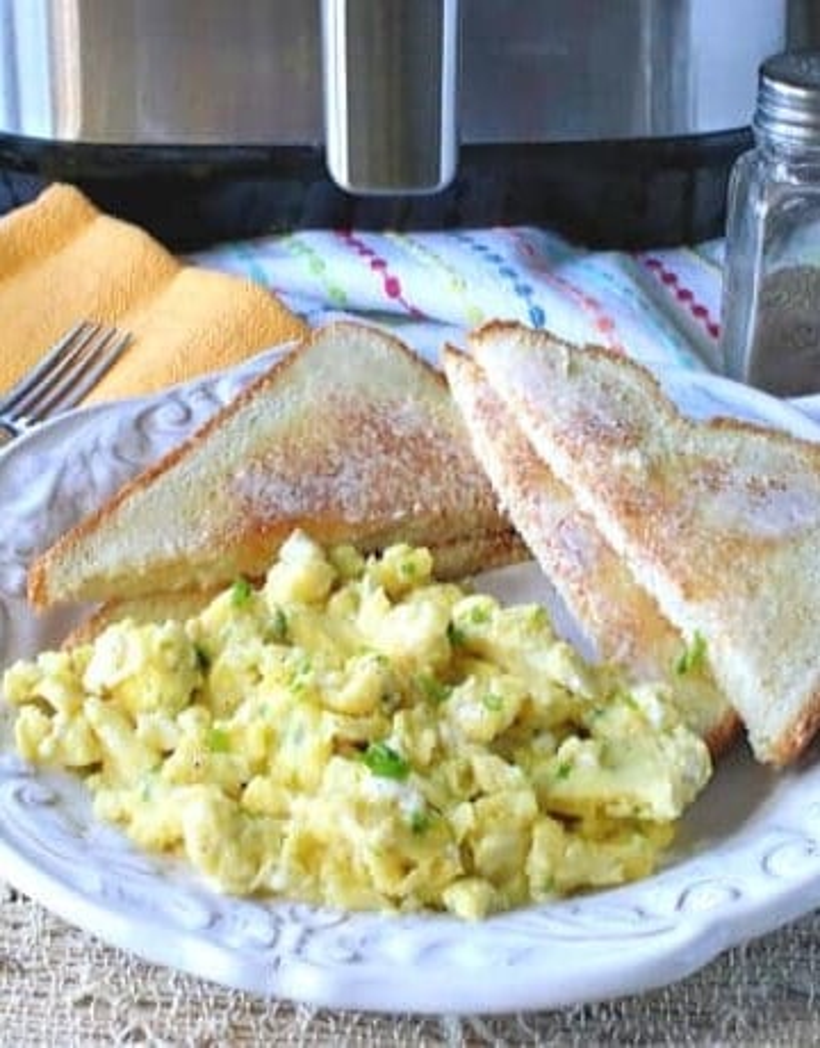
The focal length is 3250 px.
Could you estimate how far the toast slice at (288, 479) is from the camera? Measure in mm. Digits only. 862
